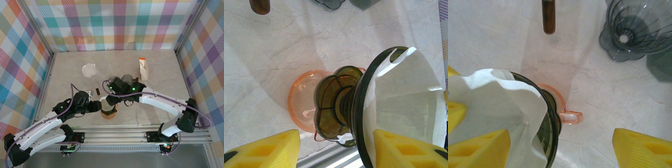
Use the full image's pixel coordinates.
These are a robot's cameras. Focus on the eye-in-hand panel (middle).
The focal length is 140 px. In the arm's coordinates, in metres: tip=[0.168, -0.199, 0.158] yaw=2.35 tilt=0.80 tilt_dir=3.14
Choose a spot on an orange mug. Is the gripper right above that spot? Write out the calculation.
Orange mug: pixel (300, 105)
Where the gripper would land: (334, 136)
Gap right in the image: about 0.033 m (measured parallel to the ground, though from here the point appears left of the landing spot)
Gap up in the image: about 0.012 m
Image right, in the arm's axes = (cos(yaw), sin(yaw)) = (cos(2.35), sin(2.35)) = (-0.703, 0.711)
Image up, in the arm's axes = (-sin(yaw), cos(yaw)) = (-0.711, -0.703)
Move = gap right * image right + gap up * image up = 0.033 * (-0.703, 0.711) + 0.012 * (-0.711, -0.703) = (-0.032, 0.015) m
Target = tip + move = (0.168, -0.199) + (-0.032, 0.015) = (0.136, -0.184) m
Distance to move = sqrt((-0.032)^2 + 0.015^2) = 0.035 m
Lined up (within 0.02 m)? 0.035 >= 0.02, so no
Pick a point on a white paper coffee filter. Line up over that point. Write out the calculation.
White paper coffee filter: pixel (402, 94)
Where the gripper would land: (334, 136)
Gap right in the image: about 0.068 m
Gap up in the image: about 0.028 m
Image right, in the arm's axes = (cos(yaw), sin(yaw)) = (cos(2.35), sin(2.35)) = (-0.703, 0.711)
Image up, in the arm's axes = (-sin(yaw), cos(yaw)) = (-0.711, -0.703)
Move = gap right * image right + gap up * image up = 0.068 * (-0.703, 0.711) + 0.028 * (-0.711, -0.703) = (-0.068, 0.029) m
Target = tip + move = (0.168, -0.199) + (-0.068, 0.029) = (0.100, -0.170) m
Distance to move = sqrt((-0.068)^2 + 0.029^2) = 0.074 m
Lined up before moving (within 0.02 m)? 0.074 >= 0.02, so no
